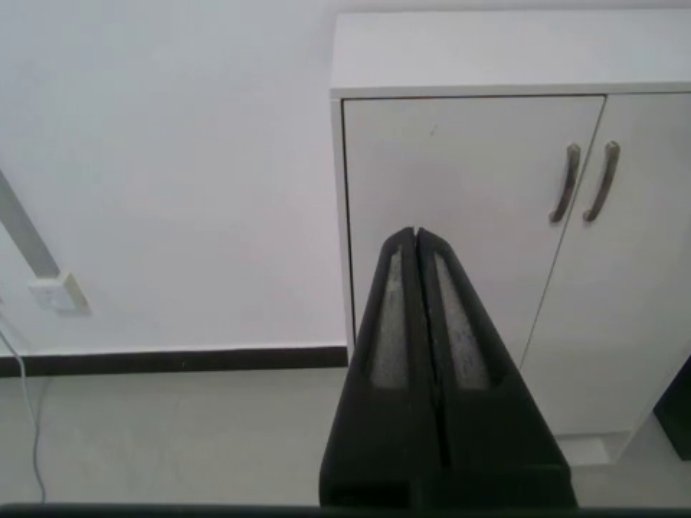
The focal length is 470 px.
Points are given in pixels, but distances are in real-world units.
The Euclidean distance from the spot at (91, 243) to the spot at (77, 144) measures 0.19 meters.
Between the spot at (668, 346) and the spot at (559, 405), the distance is 0.18 meters.
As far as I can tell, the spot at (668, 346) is 0.60 meters from the camera.
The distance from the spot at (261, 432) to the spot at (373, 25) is 0.76 meters.
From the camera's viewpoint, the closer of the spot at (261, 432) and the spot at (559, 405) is the spot at (559, 405).
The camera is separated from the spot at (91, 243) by 0.83 meters.
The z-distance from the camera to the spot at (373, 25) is 0.53 meters.
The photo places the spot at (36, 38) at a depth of 0.62 meters.
